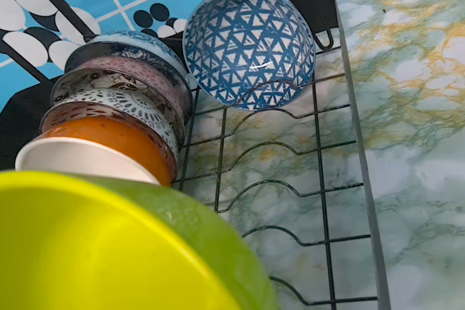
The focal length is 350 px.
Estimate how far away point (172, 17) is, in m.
0.47
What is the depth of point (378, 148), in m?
0.29
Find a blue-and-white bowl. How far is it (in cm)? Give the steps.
Location: (248, 38)
Opposite edges: (202, 1), (296, 95)
Apparent span = sqrt((296 - 202)**2 + (95 - 1)**2) = 133 px
Actual span ~ 11.4 cm
Depth = focal length * actual span / apparent span = 350 * 11.4 / 133 = 30.0 cm
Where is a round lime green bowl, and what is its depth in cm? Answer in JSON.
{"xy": [77, 303], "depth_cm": 12.0}
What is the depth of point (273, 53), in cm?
31.3
